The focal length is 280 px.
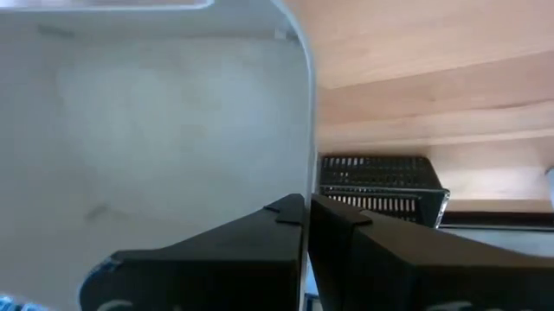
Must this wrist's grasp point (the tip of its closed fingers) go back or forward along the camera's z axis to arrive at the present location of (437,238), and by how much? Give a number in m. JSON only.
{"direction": "back", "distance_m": 0.056}

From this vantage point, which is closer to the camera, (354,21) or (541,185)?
(354,21)

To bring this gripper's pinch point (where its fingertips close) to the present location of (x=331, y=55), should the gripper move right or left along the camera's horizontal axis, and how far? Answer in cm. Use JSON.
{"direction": "right", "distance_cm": 3.3}

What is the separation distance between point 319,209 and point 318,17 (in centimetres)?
17.6

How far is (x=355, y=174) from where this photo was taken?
1.024 ft

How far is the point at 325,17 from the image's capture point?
20.9 cm

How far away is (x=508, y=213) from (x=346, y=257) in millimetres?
409

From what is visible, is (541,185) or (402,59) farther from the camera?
(541,185)

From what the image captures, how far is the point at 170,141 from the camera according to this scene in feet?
0.645

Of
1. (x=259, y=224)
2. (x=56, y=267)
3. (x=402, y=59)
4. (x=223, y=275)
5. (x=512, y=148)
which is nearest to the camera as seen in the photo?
(x=223, y=275)

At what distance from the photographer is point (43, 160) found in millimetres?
187

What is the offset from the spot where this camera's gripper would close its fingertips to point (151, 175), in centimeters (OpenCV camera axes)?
(-10.0, -0.7, 8.6)

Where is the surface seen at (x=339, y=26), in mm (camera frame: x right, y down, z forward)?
(46, -101, 212)

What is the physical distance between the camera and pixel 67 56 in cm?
18.4

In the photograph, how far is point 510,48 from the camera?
0.195 meters

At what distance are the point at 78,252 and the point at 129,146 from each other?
77 millimetres

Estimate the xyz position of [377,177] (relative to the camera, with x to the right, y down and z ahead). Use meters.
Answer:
(0.106, 0.020, 0.302)

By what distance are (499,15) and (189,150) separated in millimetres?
223

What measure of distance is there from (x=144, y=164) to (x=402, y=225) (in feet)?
0.603

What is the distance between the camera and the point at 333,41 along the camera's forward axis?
22.5cm

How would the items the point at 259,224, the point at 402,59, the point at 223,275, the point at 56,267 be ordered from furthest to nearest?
the point at 402,59 → the point at 56,267 → the point at 259,224 → the point at 223,275

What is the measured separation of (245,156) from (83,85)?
12.5cm

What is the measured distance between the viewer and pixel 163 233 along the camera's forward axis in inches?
6.83

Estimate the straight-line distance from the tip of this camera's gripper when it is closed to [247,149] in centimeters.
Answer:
8.4

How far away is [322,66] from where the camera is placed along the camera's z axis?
0.246m

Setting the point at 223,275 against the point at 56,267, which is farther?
the point at 56,267

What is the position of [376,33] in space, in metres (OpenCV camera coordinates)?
(0.073, -0.094, 0.209)
